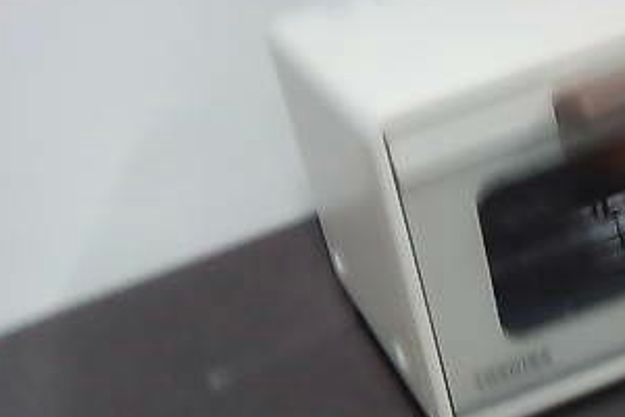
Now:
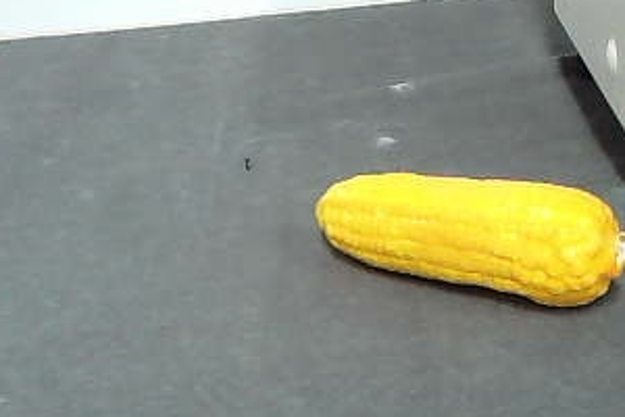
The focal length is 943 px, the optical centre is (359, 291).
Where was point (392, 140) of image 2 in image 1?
out of view
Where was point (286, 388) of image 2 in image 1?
out of view
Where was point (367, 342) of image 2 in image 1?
out of view
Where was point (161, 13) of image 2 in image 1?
out of view
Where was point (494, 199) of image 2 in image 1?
out of view
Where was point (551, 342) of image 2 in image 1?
out of view
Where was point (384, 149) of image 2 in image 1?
out of view
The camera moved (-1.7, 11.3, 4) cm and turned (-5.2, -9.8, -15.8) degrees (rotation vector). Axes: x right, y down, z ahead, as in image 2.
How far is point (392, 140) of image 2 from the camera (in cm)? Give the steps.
In image 1: out of view, so can't triangulate
Estimated depth ~ 51.6 cm
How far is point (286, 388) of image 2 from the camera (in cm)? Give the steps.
In image 1: out of view, so can't triangulate
Estimated depth ~ 34.0 cm
